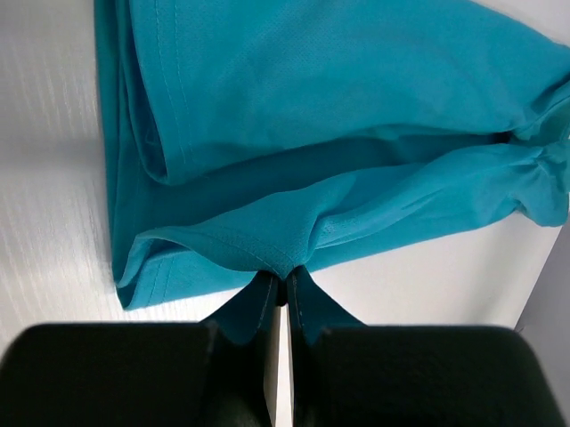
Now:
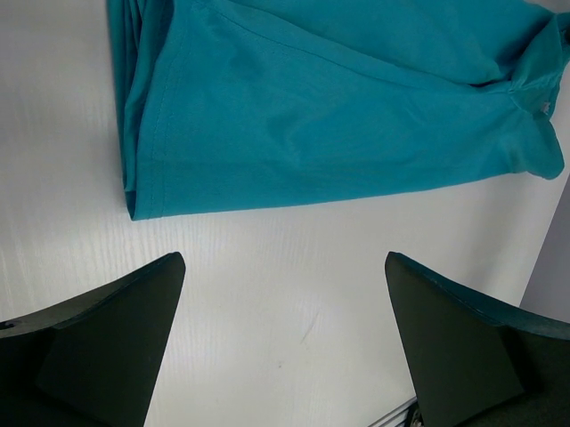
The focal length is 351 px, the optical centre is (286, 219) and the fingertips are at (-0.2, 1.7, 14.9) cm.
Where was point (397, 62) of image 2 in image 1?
[420, 116]
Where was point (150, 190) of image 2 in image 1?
[152, 287]
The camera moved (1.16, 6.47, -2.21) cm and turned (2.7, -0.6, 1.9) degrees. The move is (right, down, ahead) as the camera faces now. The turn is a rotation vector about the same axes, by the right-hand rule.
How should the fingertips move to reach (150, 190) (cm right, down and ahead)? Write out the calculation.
Match in image 1: (152, 287)
Lens distortion: small
Without the rotation = (152, 287) rotated by (-2.7, 0.6, -1.9) degrees = (157, 308)
Parallax in y = 308 - 190 = 118 px
Pixels from centre = 308 - 219 = 89 px
Depth = (focal length * move down - pixels from centre * move ahead) / parallax = (351 * 6.47 - 89 * (-2.21)) / 118 = (2270.97 - (-196.69)) / 118 = 2467.66 / 118 = 20.9 cm
Right of the camera = (x - centre x) * depth / focal length = (150 - 286) * 20.9 / 351 = -8.1 cm
Down from the camera = (y - centre y) * depth / focal length = (190 - 219) * 20.9 / 351 = -1.7 cm
Offset = (right, down, depth) - fingertips = (-8.1, -1.7, 20.9) - (-0.2, 1.7, 14.9) = (-7.9, -3.4, 6.0) cm
If I closed now, would that point be between the fingertips? no
